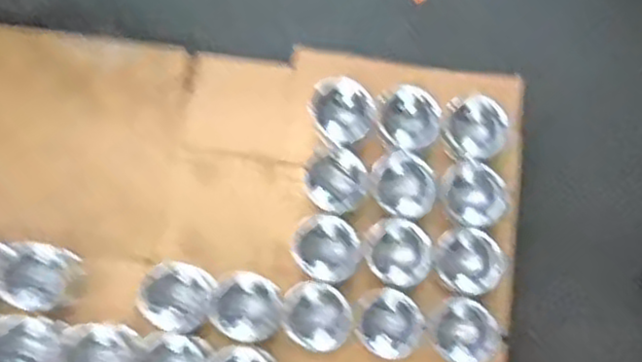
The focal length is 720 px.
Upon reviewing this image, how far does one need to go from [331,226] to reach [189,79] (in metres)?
0.342

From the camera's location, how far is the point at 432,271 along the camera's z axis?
111.8cm

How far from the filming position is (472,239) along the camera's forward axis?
3.520 feet

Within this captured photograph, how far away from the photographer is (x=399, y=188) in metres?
1.105

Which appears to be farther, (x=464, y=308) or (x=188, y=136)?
(x=188, y=136)

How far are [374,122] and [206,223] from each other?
0.314 meters

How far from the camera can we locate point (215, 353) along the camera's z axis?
3.559 feet

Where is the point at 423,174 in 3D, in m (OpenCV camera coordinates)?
(0.159, -0.010, 1.108)

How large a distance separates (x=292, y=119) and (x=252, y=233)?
19.2cm

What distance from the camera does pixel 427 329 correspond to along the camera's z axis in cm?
107.6

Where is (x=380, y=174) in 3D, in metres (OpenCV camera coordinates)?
(0.092, -0.010, 1.096)

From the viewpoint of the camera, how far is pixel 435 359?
3.584 feet

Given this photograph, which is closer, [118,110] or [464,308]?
[464,308]

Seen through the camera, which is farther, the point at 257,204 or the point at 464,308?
the point at 257,204

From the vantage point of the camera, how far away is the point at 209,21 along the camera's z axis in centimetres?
141.3

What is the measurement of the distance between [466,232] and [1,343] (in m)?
0.683

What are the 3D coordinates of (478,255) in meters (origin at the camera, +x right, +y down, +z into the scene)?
(0.241, 0.114, 1.097)

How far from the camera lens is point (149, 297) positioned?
1090 mm

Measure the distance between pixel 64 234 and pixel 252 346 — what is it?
36.4 cm

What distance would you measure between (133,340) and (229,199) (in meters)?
0.249

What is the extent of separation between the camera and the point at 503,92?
1169 millimetres
